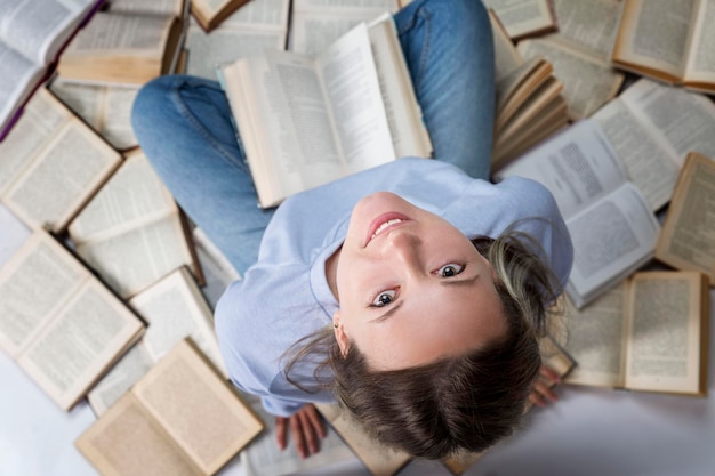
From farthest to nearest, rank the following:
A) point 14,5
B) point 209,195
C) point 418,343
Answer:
1. point 14,5
2. point 209,195
3. point 418,343

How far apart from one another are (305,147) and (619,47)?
0.73m

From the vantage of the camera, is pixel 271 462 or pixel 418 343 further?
pixel 271 462

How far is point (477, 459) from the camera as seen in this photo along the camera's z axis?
1.28 meters

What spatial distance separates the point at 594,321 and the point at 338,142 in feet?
2.05

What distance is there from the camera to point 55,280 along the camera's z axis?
1.34 m

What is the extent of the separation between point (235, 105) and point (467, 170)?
42 centimetres

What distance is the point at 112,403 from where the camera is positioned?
132cm

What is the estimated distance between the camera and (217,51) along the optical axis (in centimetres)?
145

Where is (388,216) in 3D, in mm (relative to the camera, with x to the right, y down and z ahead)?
(34, -24, 709)

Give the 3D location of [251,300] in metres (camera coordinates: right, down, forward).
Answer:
(-0.15, 0.09, 0.92)

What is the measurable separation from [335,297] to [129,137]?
79 cm

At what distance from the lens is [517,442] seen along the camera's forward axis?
4.21ft

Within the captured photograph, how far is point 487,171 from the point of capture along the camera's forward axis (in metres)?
1.21

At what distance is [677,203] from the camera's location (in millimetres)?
1317

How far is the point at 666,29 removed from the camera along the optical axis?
138 cm

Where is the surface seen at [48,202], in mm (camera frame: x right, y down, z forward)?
(-656, -75, 1388)

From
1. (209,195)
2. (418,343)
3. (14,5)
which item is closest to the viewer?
(418,343)

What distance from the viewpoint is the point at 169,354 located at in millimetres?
1298

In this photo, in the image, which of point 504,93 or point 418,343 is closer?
point 418,343

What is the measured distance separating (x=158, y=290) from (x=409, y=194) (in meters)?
0.63

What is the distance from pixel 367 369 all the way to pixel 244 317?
29cm

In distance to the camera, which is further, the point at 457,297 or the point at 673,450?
the point at 673,450
